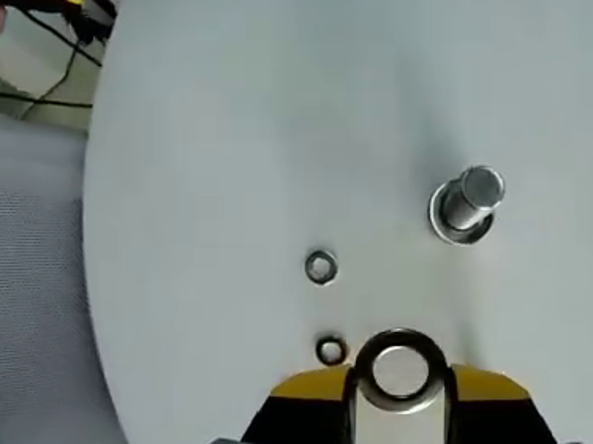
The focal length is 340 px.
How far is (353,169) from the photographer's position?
198 mm

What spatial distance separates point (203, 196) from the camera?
8.97 inches

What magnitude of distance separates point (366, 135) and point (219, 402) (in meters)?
0.20

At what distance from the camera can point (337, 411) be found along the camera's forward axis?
0.246ft

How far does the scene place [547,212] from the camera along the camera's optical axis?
158mm

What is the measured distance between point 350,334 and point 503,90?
18.4 cm

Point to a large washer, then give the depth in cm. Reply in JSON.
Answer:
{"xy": [399, 338], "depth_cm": 12.2}

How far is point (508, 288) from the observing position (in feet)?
0.53

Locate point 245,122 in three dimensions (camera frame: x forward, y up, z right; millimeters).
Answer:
(227, 68, -38)

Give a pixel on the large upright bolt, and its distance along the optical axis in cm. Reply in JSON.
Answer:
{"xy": [465, 201], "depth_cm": 11.6}

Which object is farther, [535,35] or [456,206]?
[535,35]

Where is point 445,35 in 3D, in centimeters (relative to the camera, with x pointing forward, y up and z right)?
(19.4, 13.5, 9.7)

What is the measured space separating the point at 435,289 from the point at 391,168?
2.99 inches

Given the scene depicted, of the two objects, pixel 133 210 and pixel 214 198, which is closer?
pixel 214 198

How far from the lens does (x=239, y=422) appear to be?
7.79 inches

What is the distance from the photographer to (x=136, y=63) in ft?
0.93

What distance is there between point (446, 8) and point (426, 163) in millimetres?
132

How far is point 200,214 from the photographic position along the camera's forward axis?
227mm

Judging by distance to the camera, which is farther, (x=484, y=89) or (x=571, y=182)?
(x=484, y=89)
